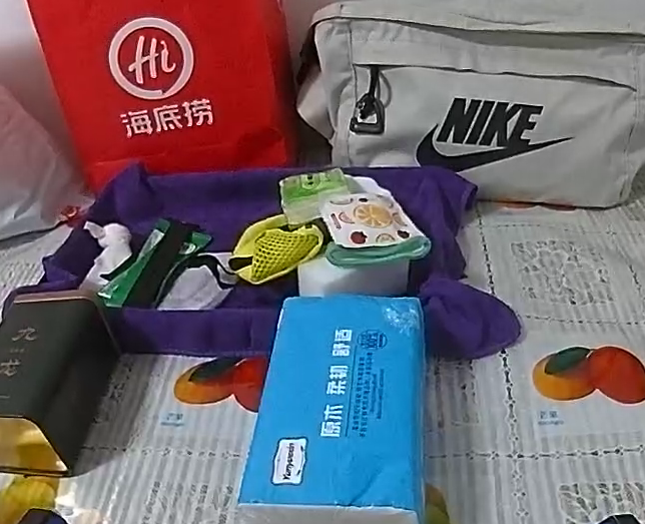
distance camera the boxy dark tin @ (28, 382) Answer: 13.7 inches
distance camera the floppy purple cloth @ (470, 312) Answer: 16.1 inches
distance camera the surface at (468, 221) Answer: 21.4 inches
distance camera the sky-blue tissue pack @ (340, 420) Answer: 12.0 inches
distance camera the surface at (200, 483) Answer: 13.9 inches
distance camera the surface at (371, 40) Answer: 21.3 inches
